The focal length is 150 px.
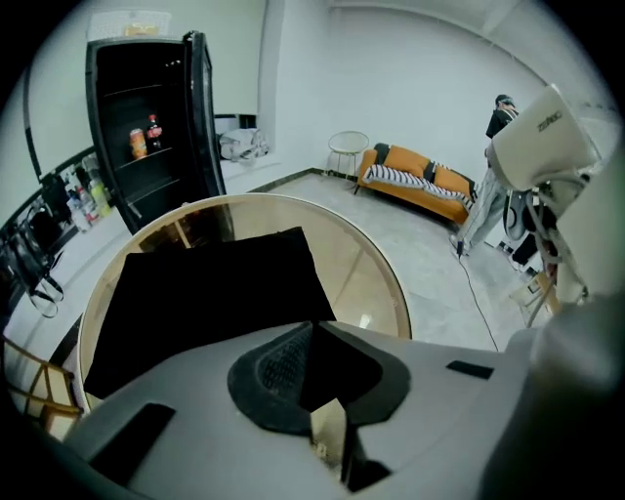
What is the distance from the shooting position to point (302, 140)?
1.670 m

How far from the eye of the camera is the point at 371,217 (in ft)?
4.532

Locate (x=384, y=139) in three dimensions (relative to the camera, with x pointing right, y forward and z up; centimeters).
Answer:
(96.6, 165.5, 152.3)

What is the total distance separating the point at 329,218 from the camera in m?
0.372

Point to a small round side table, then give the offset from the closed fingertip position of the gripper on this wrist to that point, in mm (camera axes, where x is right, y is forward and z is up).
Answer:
(347, 146), offset (467, 1765, 1541)

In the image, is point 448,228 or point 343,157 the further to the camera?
point 343,157

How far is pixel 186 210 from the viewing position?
33.4 cm

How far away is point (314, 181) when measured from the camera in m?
1.991

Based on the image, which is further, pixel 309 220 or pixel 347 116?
pixel 347 116

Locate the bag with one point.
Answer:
(205, 292)

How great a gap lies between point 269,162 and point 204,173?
1.043 meters

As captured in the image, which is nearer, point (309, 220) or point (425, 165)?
point (309, 220)

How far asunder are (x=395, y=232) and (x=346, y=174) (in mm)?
1433

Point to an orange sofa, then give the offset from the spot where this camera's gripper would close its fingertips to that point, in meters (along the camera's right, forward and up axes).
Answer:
[419, 186], offset (1.114, 1.205, 0.727)

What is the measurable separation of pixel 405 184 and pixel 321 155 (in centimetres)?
139.2

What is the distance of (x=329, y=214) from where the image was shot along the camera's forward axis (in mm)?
372

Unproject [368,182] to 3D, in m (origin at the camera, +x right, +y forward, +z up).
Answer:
(0.606, 1.517, 0.750)

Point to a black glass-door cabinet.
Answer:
[146,117]

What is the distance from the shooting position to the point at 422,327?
64.1cm

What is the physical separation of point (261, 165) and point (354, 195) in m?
1.112

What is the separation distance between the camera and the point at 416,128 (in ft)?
4.539
